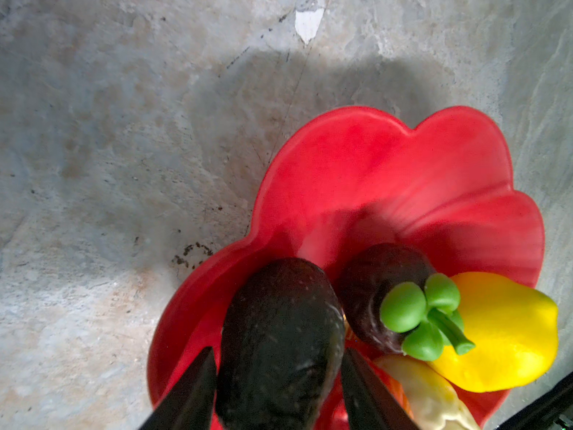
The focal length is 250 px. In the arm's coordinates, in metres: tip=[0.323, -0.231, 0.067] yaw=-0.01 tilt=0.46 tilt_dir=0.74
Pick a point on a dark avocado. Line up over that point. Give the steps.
Dark avocado: pixel (280, 333)
Going straight down, the gripper lands at: (275, 359)
Gap right in the image ≈ 0.002 m
Gap up in the image ≈ 0.010 m
Image right, in the arm's axes = (cos(yaw), sin(yaw)) = (cos(-0.01), sin(-0.01)) = (1.000, -0.010)
Image up, in the arm's axes = (-sin(yaw), cos(yaw)) = (0.010, 1.000)
Move = gap right × image right + gap up × image up = 0.002 × (1.000, -0.010) + 0.010 × (0.010, 1.000) = (0.002, 0.010) m
Target = tip + move = (0.323, -0.231) + (0.002, 0.010) = (0.325, -0.221) m
Distance to move = √(0.002² + 0.010²) = 0.010 m
Lined up to begin with (within 0.02 m)? 0.010 < 0.02, so yes
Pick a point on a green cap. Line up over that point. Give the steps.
Green cap: pixel (403, 308)
Going straight down, the gripper lands at: (275, 359)
Gap right in the image ≈ 0.069 m
Gap up in the image ≈ 0.004 m
Image right, in the arm's axes = (cos(yaw), sin(yaw)) = (cos(-0.01), sin(-0.01)) = (1.000, -0.010)
Image up, in the arm's axes = (-sin(yaw), cos(yaw)) = (0.010, 1.000)
Move = gap right × image right + gap up × image up = 0.069 × (1.000, -0.010) + 0.004 × (0.010, 1.000) = (0.069, 0.003) m
Target = tip + move = (0.323, -0.231) + (0.069, 0.003) = (0.392, -0.228) m
Distance to move = √(0.069² + 0.003²) = 0.069 m
Lined up to begin with (within 0.02 m)? 0.069 ≥ 0.02, so no
